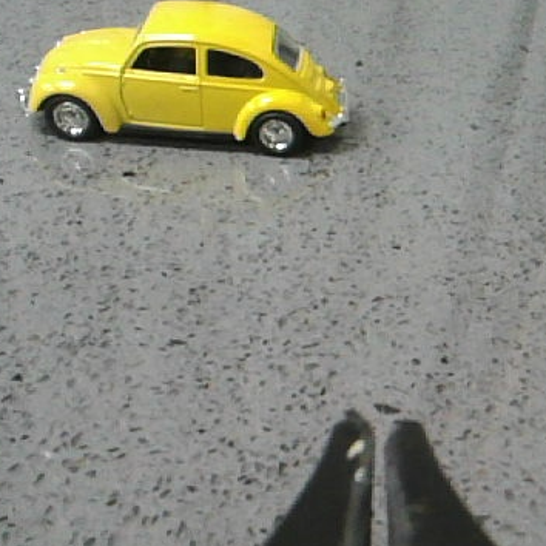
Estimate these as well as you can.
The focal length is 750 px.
1. Move the jaws to point at the yellow beetle: how far each way? Roughly is fine.
left: 54 mm, up: 45 mm
2. How far forward until the jaws are level with the yellow beetle? Roughly is fine.
about 162 mm
